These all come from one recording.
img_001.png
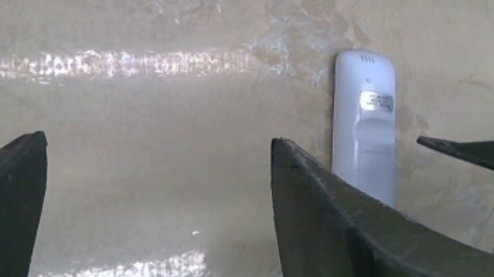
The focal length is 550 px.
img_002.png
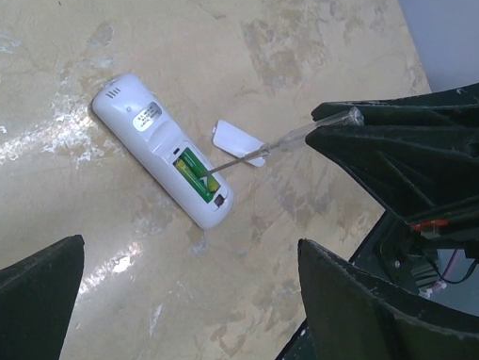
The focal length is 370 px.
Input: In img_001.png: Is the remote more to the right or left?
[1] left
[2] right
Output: 2
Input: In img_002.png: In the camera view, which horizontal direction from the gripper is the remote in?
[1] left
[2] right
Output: 1
